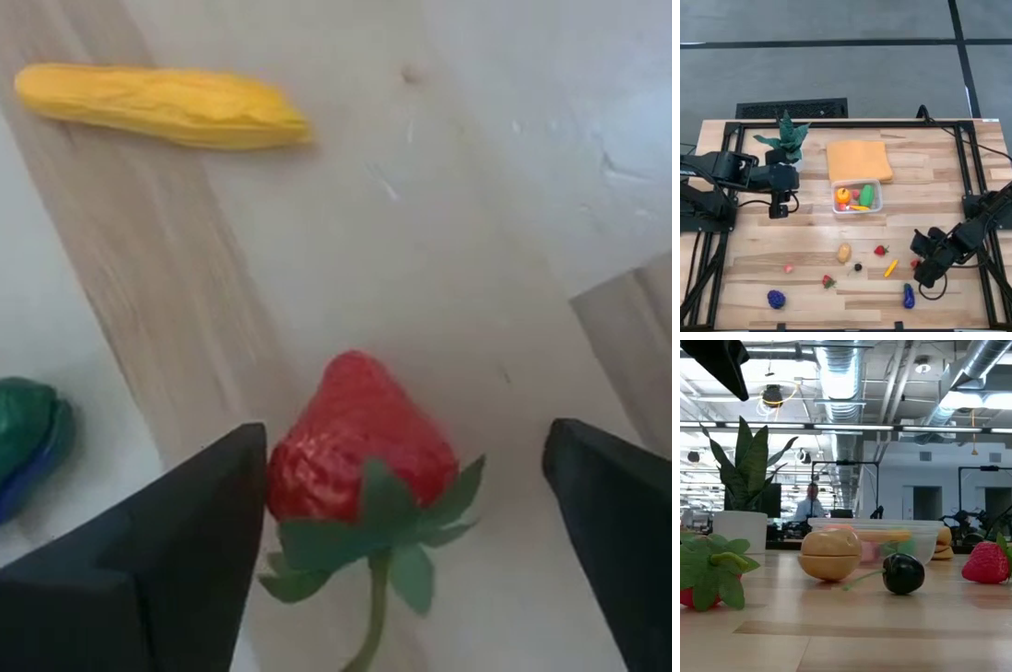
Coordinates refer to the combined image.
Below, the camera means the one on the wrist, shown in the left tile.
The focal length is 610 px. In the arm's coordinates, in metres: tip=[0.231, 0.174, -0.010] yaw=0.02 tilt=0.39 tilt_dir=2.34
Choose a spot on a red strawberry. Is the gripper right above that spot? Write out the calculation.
Red strawberry: at (357, 469)
Spot straight below the gripper: (414, 443)
Offset right in the image ~ -0.004 m
Offset up in the image ~ 0.002 m
Image right, in the arm's axes = (cos(yaw), sin(yaw)) = (cos(0.02), sin(0.02)) = (1.000, 0.020)
Image up, in the arm's axes = (-sin(yaw), cos(yaw)) = (-0.020, 1.000)
Move = offset right * image right + offset up * image up = -0.004 * (1.000, 0.020) + 0.002 * (-0.020, 1.000) = (-0.004, 0.002) m
Goal = tip + move = (0.231, 0.174) + (-0.004, 0.002) = (0.227, 0.176) m
Distance to move = sqrt((-0.004)**2 + 0.002**2) = 0.004 m
Lined up (within 0.02 m)? 0.004 < 0.02, so yes
